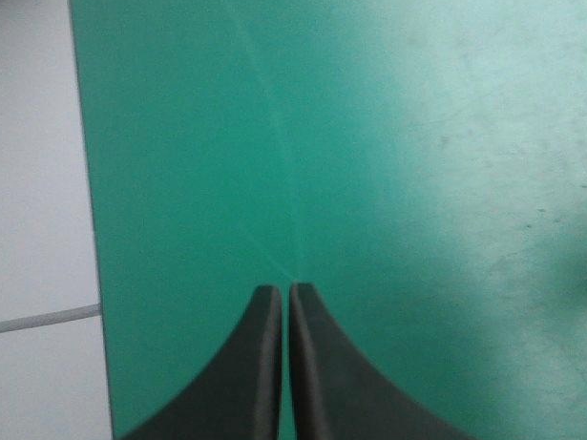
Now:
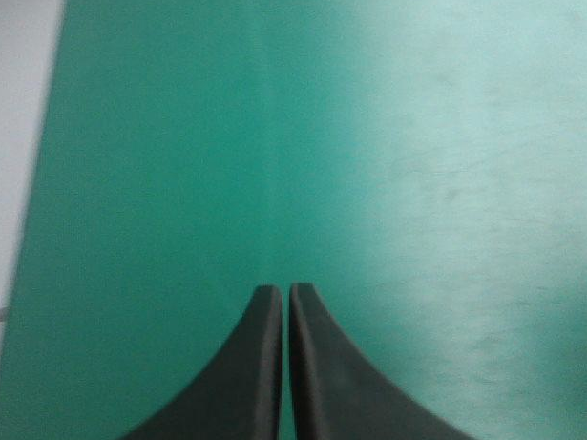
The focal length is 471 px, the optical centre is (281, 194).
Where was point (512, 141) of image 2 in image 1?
[487, 88]
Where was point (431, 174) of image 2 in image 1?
[418, 130]
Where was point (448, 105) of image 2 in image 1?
[425, 65]
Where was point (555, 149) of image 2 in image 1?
[527, 88]
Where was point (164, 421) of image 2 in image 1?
on the gripper
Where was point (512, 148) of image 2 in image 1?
[487, 94]
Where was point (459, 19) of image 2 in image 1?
out of view
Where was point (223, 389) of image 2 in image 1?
on the gripper
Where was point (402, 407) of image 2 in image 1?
on the gripper
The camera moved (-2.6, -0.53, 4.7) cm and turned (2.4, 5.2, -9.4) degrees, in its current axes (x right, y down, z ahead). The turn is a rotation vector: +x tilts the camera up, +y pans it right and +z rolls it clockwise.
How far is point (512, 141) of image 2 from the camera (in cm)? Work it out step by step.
Match in image 1: (487, 88)
Lens distortion: small
With the camera's turn undone = (487, 88) rotated by (-2.4, -5.2, 9.4) degrees = (449, 142)
Disparity in x = 449 - 512 = -63 px
Pixels from centre = 449 - 281 = 168 px
Depth = (focal length × move right - pixels from centre × move ahead) / disparity = (471 × (-2.6) - 168 × 4.7) / (-63) = (-1224.6 - 789.6) / (-63) = -2014.2 / (-63) = 32.0 cm
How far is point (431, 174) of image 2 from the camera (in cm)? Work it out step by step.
Match in image 1: (418, 130)
Lens distortion: small
With the camera's turn undone = (418, 130) rotated by (-2.4, -5.2, 9.4) degrees = (379, 170)
Disparity in x = 379 - 431 = -52 px
Pixels from centre = 379 - 281 = 98 px
Depth = (focal length × move right - pixels from centre × move ahead) / disparity = (471 × (-2.6) - 98 × 4.7) / (-52) = (-1224.6 - 460.6) / (-52) = -1685.2 / (-52) = 32.4 cm
